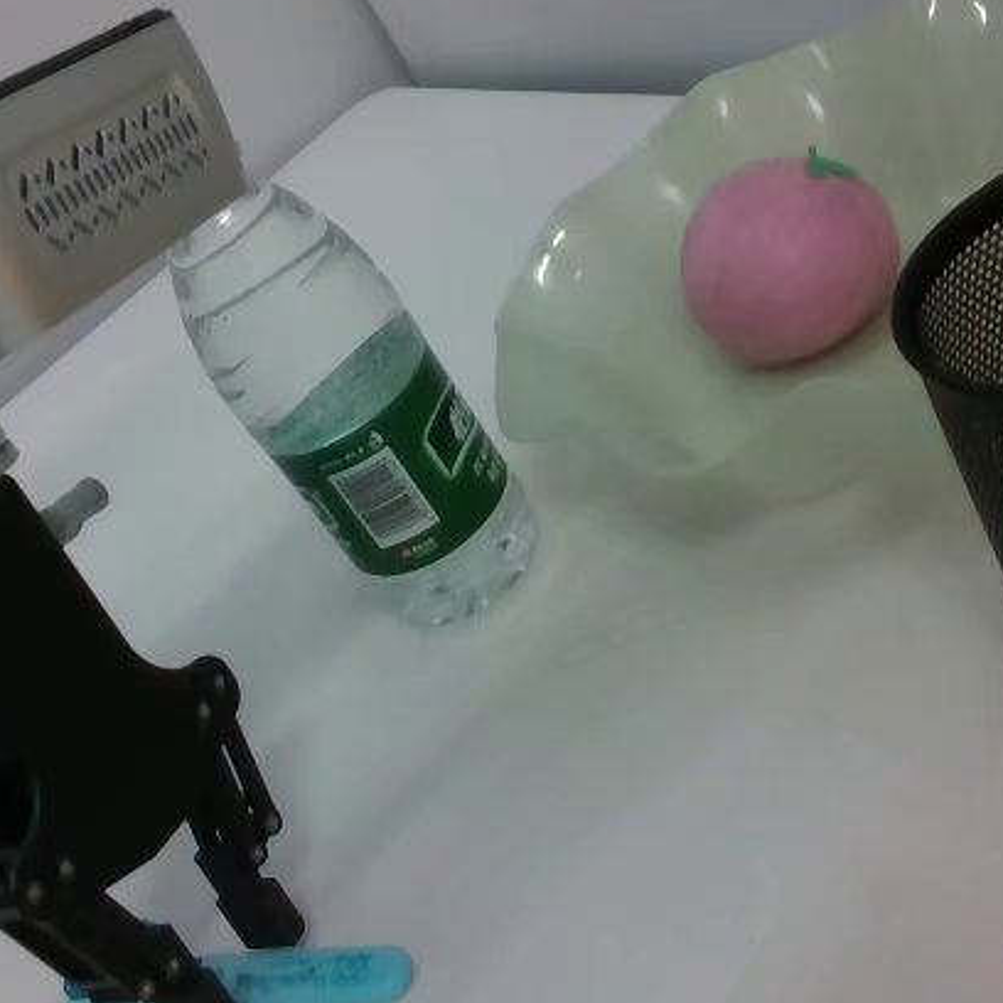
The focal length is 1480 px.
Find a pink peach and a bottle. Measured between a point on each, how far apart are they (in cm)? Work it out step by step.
Pink peach: pixel (792, 261), depth ≈ 44.4 cm
Bottle: pixel (365, 414), depth ≈ 42.7 cm
Gap across the image ≈ 13.5 cm
Depth gap = 44.4 - 42.7 = 1.7 cm
Distance = √(gap across the image² + depth gap²) = √(13.5² + 1.7²) = 13.6 cm
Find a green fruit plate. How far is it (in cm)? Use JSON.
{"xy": [608, 379], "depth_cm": 48.9}
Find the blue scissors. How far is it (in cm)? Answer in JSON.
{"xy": [291, 984], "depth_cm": 39.1}
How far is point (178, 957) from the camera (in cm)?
36.3
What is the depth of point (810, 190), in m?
0.45
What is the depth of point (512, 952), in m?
0.37
